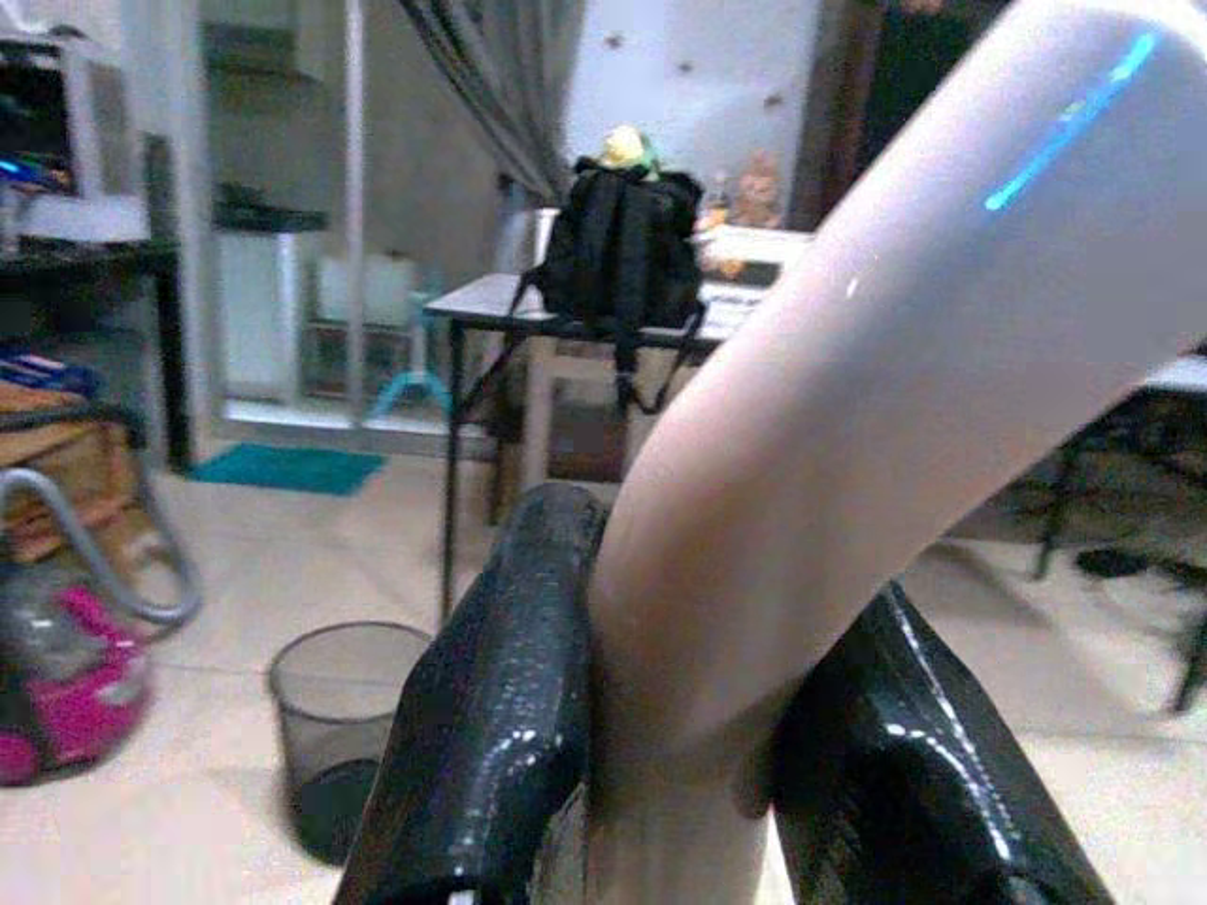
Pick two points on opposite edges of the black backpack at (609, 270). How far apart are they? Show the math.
Real size ~ 26.6 cm
Endpoints: (549, 241), (702, 315)
Size in the image = sqrt((702 - 549)**2 + (315 - 241)**2) = 170 px
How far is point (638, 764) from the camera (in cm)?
6.9
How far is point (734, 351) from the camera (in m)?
0.060
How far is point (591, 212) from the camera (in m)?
1.099
